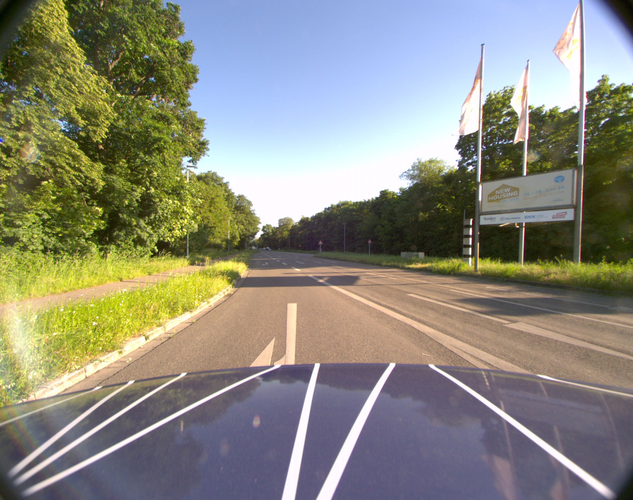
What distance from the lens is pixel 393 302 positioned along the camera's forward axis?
271 inches

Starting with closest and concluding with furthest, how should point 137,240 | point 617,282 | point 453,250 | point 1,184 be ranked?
point 617,282
point 1,184
point 137,240
point 453,250

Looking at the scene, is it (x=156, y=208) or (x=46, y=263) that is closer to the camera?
(x=46, y=263)

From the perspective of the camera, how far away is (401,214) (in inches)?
1546

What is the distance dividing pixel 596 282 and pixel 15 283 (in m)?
18.3

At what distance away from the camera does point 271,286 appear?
393 inches

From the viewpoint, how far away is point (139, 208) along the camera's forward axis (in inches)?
532

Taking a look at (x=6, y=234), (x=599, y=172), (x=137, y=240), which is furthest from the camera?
(x=599, y=172)

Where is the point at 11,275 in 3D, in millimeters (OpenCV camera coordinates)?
(-9298, 698, 6747)

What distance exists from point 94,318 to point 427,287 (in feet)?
32.9

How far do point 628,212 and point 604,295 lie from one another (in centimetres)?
2237

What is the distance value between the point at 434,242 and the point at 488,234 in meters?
7.61

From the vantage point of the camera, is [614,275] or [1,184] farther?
[1,184]

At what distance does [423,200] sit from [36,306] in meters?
39.6

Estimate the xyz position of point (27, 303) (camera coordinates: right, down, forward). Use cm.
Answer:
(-786, 137, 603)

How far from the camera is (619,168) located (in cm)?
1999

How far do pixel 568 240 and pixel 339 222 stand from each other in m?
48.7

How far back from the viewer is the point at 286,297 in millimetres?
7719

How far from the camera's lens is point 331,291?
8635mm

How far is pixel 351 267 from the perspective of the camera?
59.3 feet

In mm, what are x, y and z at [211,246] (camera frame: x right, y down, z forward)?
(-20281, -1098, 42532)

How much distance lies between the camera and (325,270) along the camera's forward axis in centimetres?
1636

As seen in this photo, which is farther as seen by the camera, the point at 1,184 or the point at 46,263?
the point at 1,184
